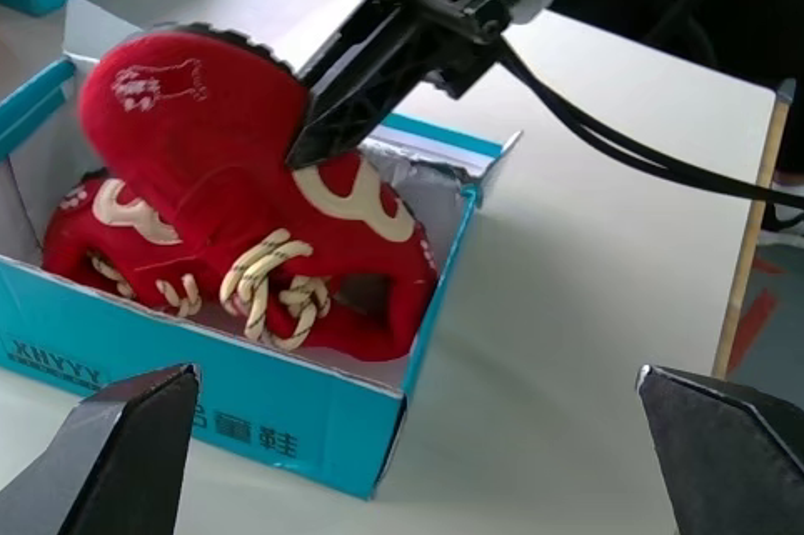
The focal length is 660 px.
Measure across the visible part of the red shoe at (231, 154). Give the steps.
True size: about 16.9 cm
Opposite edges: (137, 38), (396, 357)
Size in pixels = sqrt((396 - 137)^2 + (357 - 38)^2) = 411 px
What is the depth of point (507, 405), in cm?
32.4
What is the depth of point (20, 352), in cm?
28.0
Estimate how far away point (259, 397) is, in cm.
24.8
